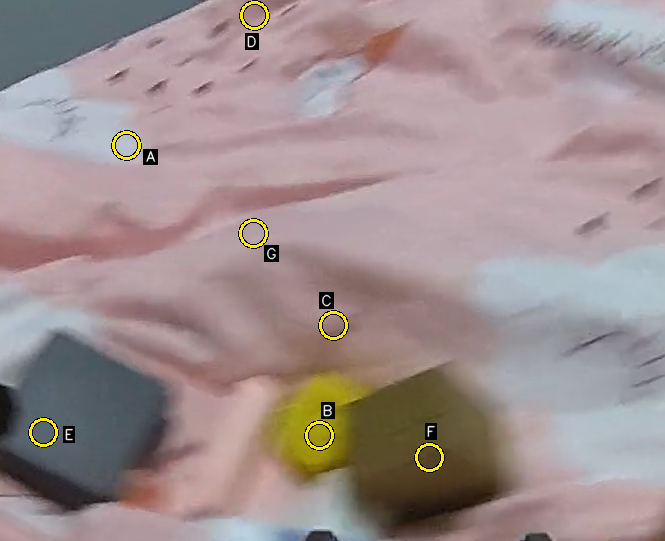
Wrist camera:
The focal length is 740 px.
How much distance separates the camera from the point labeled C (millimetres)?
The point labeled C sits about 425 mm away.
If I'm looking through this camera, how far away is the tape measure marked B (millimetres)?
Somewhere near 391 mm.
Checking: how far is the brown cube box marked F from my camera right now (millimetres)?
About 319 mm from the camera.
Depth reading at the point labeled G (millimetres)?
Somewhere near 447 mm.
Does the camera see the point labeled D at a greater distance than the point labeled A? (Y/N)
Y
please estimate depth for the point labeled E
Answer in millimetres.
Roughly 340 mm.
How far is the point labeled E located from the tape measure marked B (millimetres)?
About 142 mm.
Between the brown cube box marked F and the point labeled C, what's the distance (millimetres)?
Approximately 125 mm.
